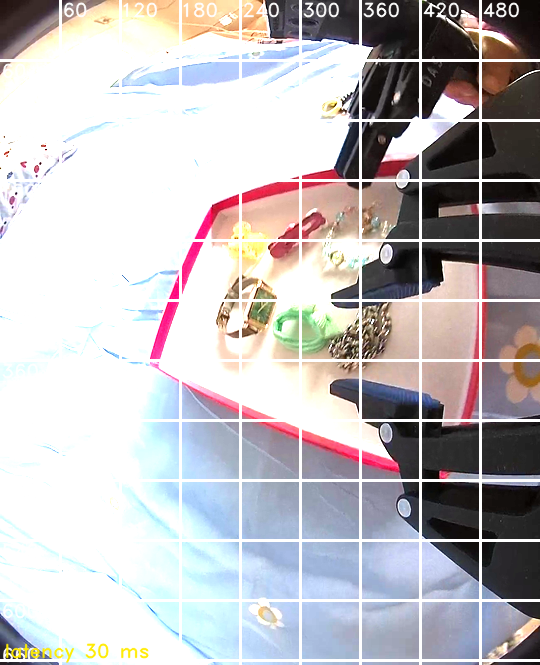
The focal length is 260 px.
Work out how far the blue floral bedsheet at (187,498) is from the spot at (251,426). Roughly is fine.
0.13 meters
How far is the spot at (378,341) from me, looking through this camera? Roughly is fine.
0.15 meters
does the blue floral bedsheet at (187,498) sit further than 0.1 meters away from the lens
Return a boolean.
True
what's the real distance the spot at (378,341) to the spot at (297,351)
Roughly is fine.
0.06 meters
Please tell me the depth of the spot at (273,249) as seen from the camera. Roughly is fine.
0.21 meters
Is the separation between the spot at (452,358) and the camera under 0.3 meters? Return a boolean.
True
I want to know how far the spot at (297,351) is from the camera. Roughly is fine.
0.18 meters
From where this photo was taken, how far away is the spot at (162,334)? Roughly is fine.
0.27 meters
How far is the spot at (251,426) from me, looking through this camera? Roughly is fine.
0.20 meters
